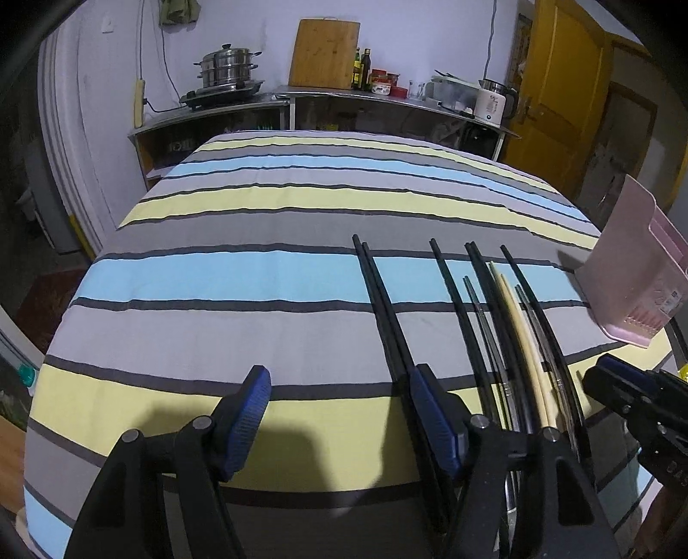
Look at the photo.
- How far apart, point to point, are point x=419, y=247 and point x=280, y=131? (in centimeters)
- 38.5 cm
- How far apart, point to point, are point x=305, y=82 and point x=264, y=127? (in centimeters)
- 44.3 cm
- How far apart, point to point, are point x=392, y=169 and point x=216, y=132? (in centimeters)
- 106.4 cm
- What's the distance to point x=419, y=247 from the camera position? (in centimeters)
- 19.7 cm
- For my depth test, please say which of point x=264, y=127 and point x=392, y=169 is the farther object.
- point x=264, y=127
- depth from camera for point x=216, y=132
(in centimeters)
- 91.8 cm
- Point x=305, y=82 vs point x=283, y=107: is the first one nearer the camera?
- nope
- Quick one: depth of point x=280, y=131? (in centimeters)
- 40.7 cm
